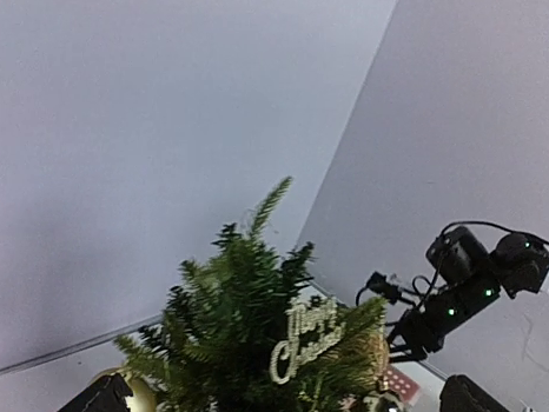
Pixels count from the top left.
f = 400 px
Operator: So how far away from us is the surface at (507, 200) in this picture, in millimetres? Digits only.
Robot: 749
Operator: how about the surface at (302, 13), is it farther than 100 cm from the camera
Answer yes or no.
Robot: no
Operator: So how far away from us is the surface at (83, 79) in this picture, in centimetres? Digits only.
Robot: 41.4
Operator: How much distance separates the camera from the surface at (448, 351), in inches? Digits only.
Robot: 34.1
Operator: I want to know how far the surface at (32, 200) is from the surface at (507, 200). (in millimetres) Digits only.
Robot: 849
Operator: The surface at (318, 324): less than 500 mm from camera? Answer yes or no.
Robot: yes
